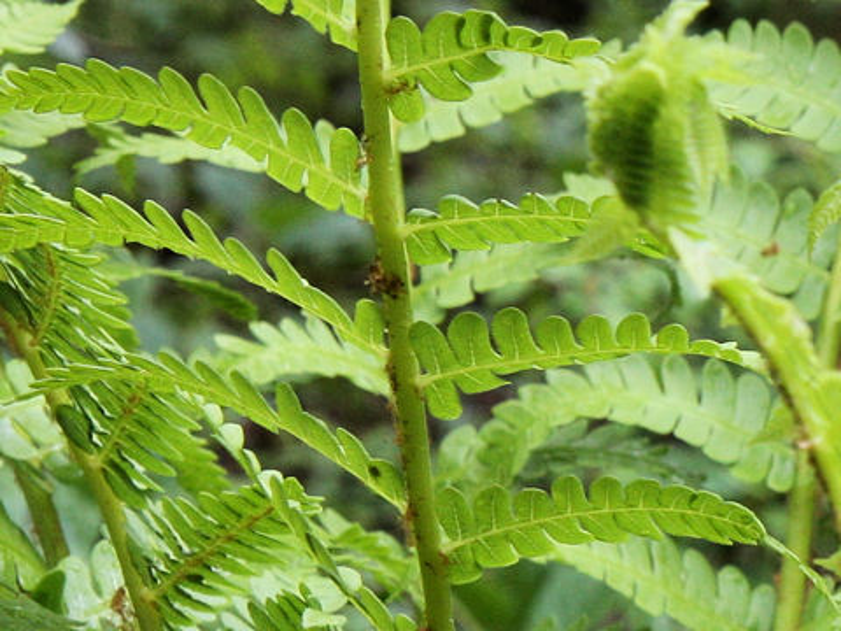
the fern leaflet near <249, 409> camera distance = 32 centimetres
